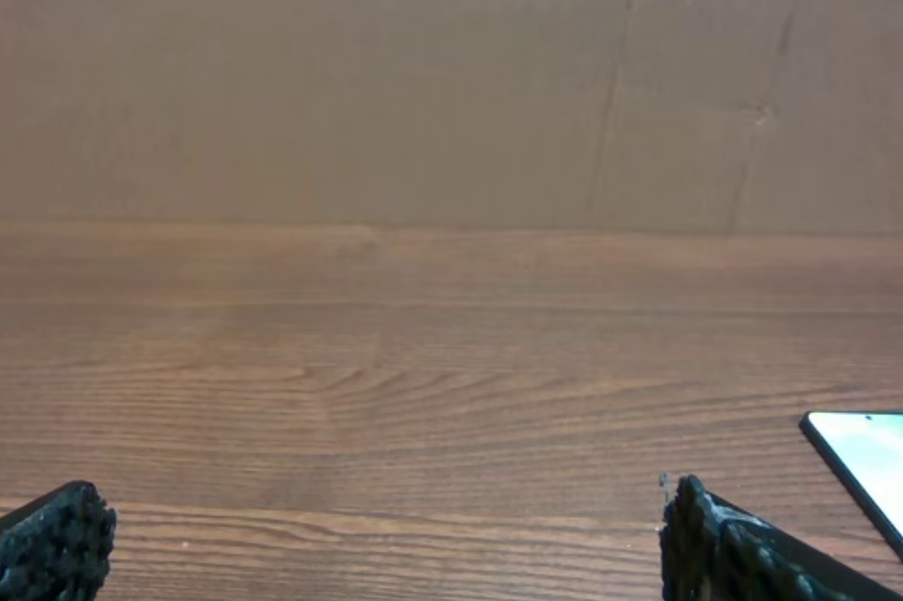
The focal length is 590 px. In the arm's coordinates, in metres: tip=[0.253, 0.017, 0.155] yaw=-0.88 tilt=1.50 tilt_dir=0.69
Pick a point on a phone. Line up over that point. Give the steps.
Phone: at (893, 453)
Going straight down, the gripper lands: below the image
Offset right in the image ≈ 0.282 m
Offset up in the image ≈ 0.175 m
Image right, in the arm's axes = (cos(yaw), sin(yaw)) = (cos(-0.88), sin(-0.88)) = (0.637, -0.771)
Image up, in the arm's axes = (-sin(yaw), cos(yaw)) = (0.771, 0.637)
Move = offset right × image right + offset up × image up = 0.282 × (0.637, -0.771) + 0.175 × (0.771, 0.637) = (0.315, -0.106) m
Target = tip + move = (0.253, 0.017) + (0.315, -0.106) = (0.568, -0.089) m
Distance to move = √(0.315² + (-0.106)²) = 0.332 m
Lined up to begin with (within 0.02 m)? 0.332 ≥ 0.02, so no
